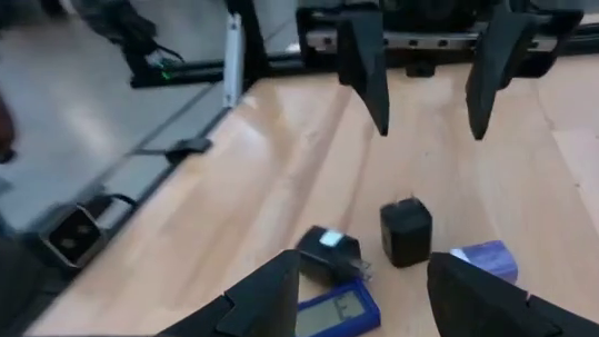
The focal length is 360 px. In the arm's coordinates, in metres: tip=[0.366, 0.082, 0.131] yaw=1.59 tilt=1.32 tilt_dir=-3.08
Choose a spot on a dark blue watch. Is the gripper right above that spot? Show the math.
Dark blue watch: pixel (331, 317)
Going straight down, the gripper lands: below the picture
Error right in the picture ≈ -0.028 m
Error up in the picture ≈ 0.069 m
Picture right, in the arm's axes = (cos(yaw), sin(yaw)) = (cos(1.59), sin(1.59)) = (-0.019, 1.000)
Picture up, in the arm's axes = (-sin(yaw), cos(yaw)) = (-1.000, -0.019)
Move = error right × picture right + error up × picture up = -0.028 × (-0.019, 1.000) + 0.069 × (-1.000, -0.019) = (-0.068, -0.029) m
Goal = tip + move = (0.366, 0.082) + (-0.068, -0.029) = (0.298, 0.053) m
Length of the move = √((-0.068)² + (-0.029)²) = 0.074 m
Lined up (within 0.02 m)? 0.074 ≥ 0.02, so no
